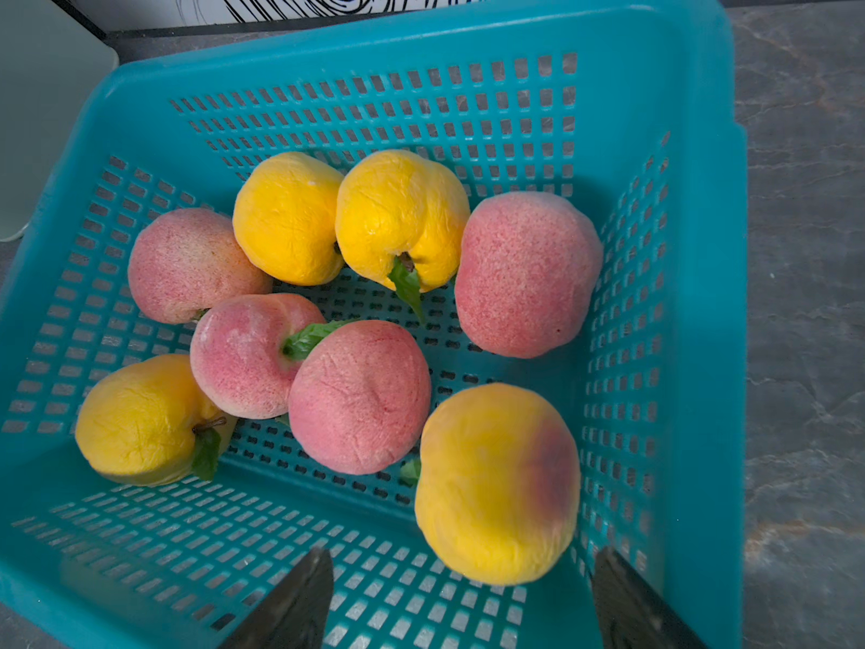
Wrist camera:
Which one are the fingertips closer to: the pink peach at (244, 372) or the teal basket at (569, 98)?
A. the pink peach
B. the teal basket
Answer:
A
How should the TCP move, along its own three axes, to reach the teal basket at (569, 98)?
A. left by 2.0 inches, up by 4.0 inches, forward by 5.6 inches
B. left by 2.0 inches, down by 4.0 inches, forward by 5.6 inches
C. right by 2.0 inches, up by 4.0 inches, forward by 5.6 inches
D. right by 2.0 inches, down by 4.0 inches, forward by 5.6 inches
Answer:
C
